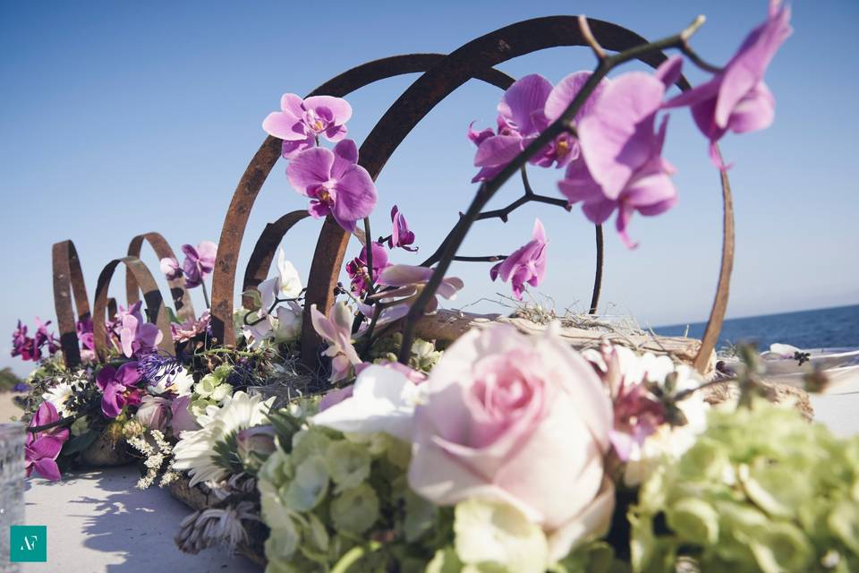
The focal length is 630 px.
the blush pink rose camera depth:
229 millimetres
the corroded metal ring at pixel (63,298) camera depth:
916 millimetres
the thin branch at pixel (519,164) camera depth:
282 millimetres
